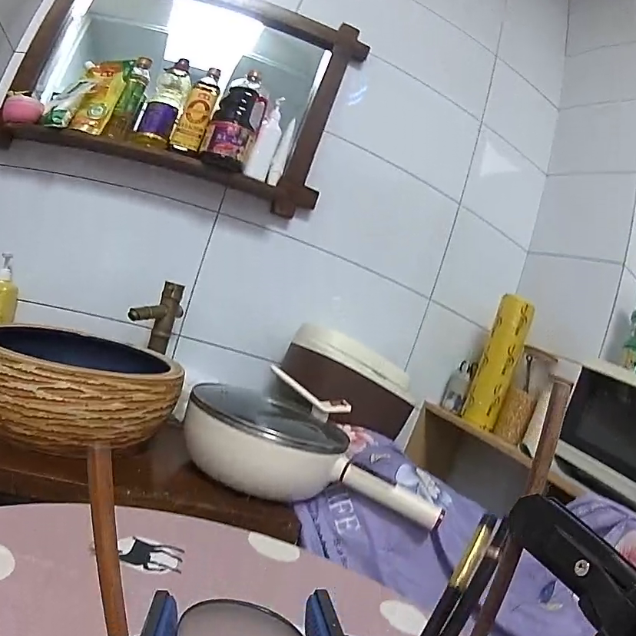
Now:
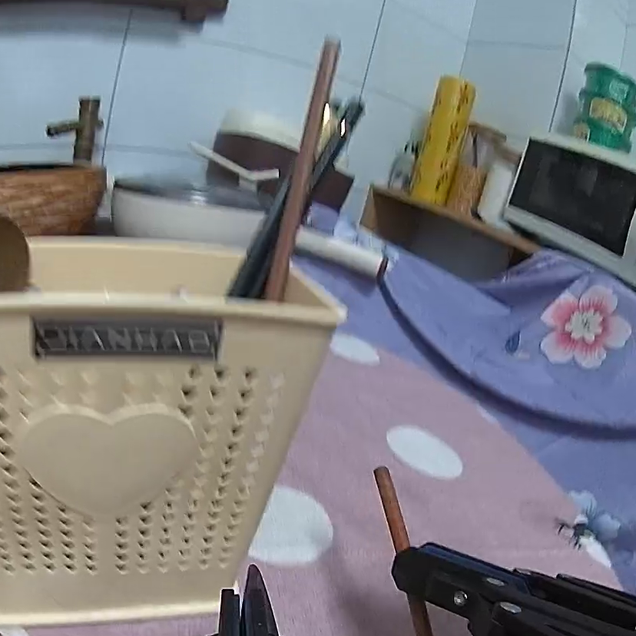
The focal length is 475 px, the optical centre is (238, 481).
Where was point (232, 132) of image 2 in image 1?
[306, 347]
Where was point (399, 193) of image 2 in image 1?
[450, 413]
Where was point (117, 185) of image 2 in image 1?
[195, 398]
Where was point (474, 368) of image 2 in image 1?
[509, 621]
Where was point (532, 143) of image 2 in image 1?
[584, 371]
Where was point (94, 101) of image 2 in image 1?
[179, 287]
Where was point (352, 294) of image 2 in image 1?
[404, 541]
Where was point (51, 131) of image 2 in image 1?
[132, 314]
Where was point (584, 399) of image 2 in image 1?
out of view
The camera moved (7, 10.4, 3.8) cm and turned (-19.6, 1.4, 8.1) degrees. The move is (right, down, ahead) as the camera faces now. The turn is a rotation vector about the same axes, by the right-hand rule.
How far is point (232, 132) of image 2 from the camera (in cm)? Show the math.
Match in image 1: (306, 347)
Lens distortion: too large to triangulate
Depth ≈ 74.7 cm
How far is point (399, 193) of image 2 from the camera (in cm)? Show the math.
Match in image 1: (450, 413)
Lens distortion: too large to triangulate
Depth ≈ 99.8 cm
